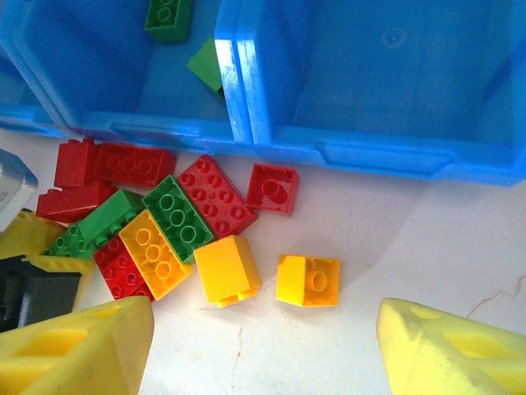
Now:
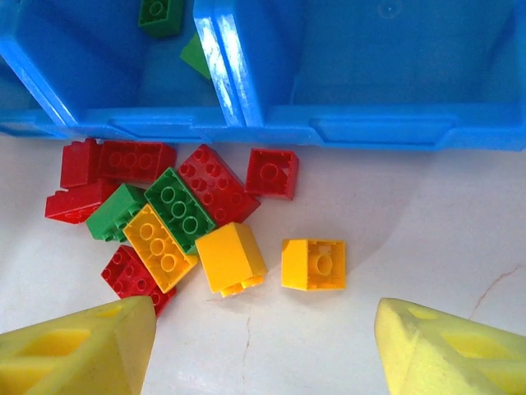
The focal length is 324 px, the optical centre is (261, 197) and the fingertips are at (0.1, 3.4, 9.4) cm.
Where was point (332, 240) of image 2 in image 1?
[328, 258]
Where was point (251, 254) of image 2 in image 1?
[248, 268]
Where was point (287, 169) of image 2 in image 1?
[288, 187]
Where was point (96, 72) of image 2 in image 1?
[100, 73]
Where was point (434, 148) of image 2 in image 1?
[430, 178]
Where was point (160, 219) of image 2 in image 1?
[158, 226]
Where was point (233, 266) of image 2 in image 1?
[231, 279]
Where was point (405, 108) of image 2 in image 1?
[408, 140]
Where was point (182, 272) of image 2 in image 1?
[177, 281]
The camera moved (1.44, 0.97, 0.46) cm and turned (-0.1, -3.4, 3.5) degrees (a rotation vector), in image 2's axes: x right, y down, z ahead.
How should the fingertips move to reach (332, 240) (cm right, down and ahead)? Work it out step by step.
Same point in image 1: (328, 258)
Lens distortion: small
Corrected for the turn = (328, 258) rotated by (0.1, 3.4, -3.5) degrees = (352, 253)
Parallax in x = 352 - 332 = 20 px
Pixels from centre = 352 - 261 = 91 px
Depth = (focal length * move right - pixels from centre * move ahead) / parallax = (324 * 1.44 - 91 * 0.46) / 20 = (466.56 - 41.86) / 20 = 424.7 / 20 = 21.2 cm
Right of the camera = (x - centre x) * depth / focal length = (332 - 261) * 21.2 / 324 = 4.6 cm
Down from the camera = (y - centre y) * depth / focal length = (240 - 197) * 21.2 / 324 = 2.8 cm
Offset = (right, down, depth) - fingertips = (4.6, 2.8, 21.2) - (0.1, 3.4, 9.4) = (4.5, -0.6, 11.8) cm
Between the fingers? no
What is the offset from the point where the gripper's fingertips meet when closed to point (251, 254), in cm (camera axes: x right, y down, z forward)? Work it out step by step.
Same point in image 1: (248, 268)
Lens distortion: small
Corrected for the turn = (248, 268) rotated by (0.1, 3.4, -3.5) degrees = (272, 267)
Parallax in x = 272 - 251 = 21 px
Pixels from centre = 272 - 261 = 11 px
Depth = (focal length * move right - pixels from centre * move ahead) / parallax = (324 * 1.44 - 11 * 0.46) / 21 = (466.56 - 5.06) / 21 = 461.5 / 21 = 22.0 cm
Right of the camera = (x - centre x) * depth / focal length = (251 - 261) * 22.0 / 324 = -0.7 cm
Down from the camera = (y - centre y) * depth / focal length = (254 - 197) * 22.0 / 324 = 3.9 cm
Offset = (right, down, depth) - fingertips = (-0.7, 3.9, 22.0) - (0.1, 3.4, 9.4) = (-0.8, 0.5, 12.6) cm
Between the fingers? no
